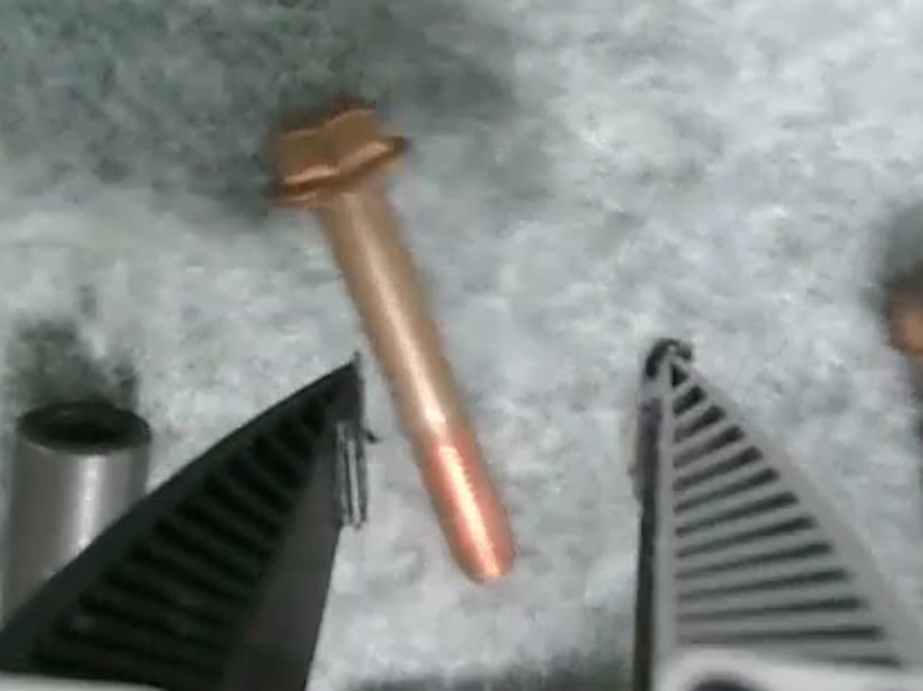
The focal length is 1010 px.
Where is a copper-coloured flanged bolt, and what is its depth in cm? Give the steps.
Location: (392, 327)
Edge pixels: (325, 115), (439, 525)
Apparent size = √((439 − 325)² + (525 − 115)²) = 426 px
Real size ≈ 6.4 cm
Depth = focal length × real size / apparent size = 1010 × 6.4 / 426 = 15.2 cm
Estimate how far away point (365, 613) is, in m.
0.155
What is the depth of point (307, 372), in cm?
14.8
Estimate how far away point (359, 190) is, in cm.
13.6
